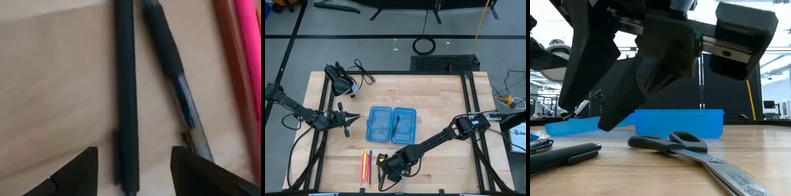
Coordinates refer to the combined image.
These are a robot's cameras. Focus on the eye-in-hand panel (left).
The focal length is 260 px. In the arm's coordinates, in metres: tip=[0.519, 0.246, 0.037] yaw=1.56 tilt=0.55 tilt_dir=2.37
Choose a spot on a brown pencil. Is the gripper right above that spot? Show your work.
Brown pencil: pixel (237, 72)
Spot straight below the gripper: (116, 150)
Gap right in the image ≈ 0.076 m
Gap up in the image ≈ 0.043 m
Image right, in the arm's axes = (cos(yaw), sin(yaw)) = (cos(1.56), sin(1.56)) = (0.011, 1.000)
Image up, in the arm's axes = (-sin(yaw), cos(yaw)) = (-1.000, 0.011)
Move = gap right × image right + gap up × image up = 0.076 × (0.011, 1.000) + 0.043 × (-1.000, 0.011) = (-0.042, 0.076) m
Target = tip + move = (0.519, 0.246) + (-0.042, 0.076) = (0.477, 0.322) m
Distance to move = √((-0.042)² + 0.076²) = 0.087 m
Lined up (within 0.02 m)? 0.087 ≥ 0.02, so no
